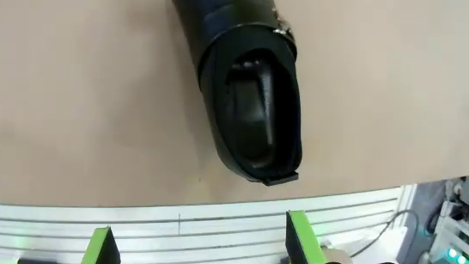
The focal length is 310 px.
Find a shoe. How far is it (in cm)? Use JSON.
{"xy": [241, 47], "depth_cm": 19.2}
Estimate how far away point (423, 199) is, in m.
1.675
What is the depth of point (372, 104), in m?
0.333
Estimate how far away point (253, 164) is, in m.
0.236
